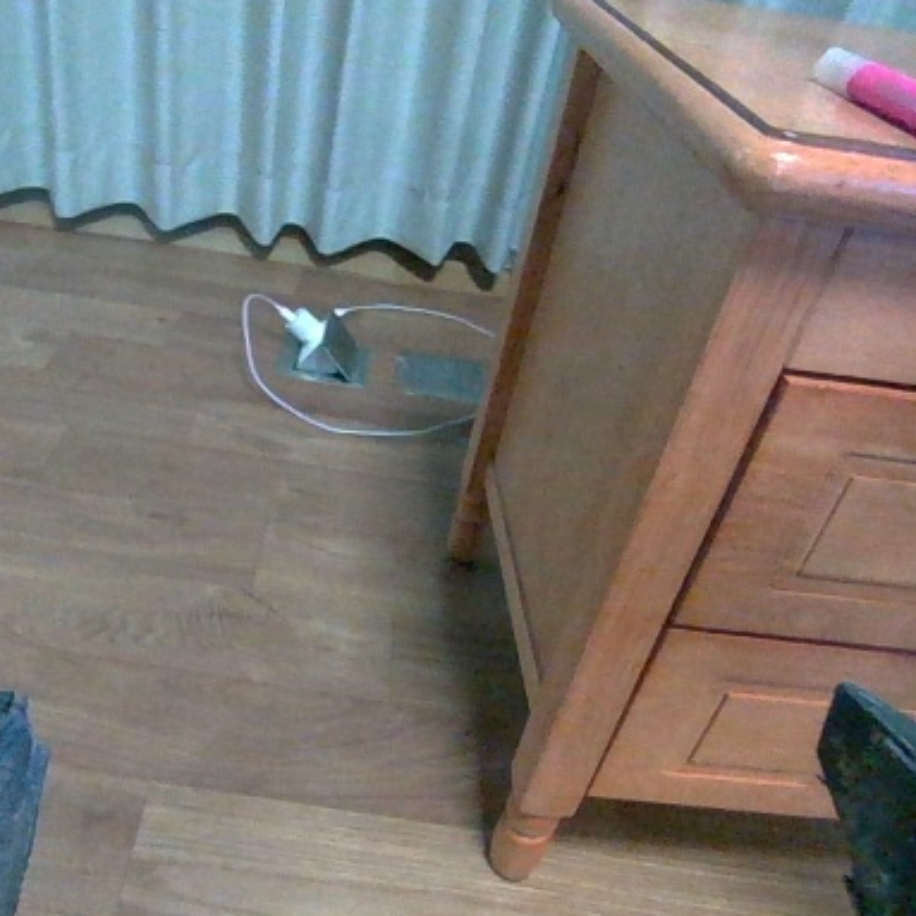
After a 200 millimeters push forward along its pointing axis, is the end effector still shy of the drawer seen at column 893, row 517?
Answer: yes
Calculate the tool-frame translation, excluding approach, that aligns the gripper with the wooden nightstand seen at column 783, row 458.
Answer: The gripper should go 20.0 centimeters right and 11.8 centimeters down.
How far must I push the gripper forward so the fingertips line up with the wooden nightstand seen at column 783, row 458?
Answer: Roughly 31.7 centimeters.
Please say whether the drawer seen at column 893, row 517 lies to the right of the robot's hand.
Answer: yes
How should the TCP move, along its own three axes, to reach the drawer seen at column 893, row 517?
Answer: In the end effector's own frame, reaching the drawer seen at column 893, row 517 takes a move of 26.4 centimeters right, 15.2 centimeters down and 32.3 centimeters forward.
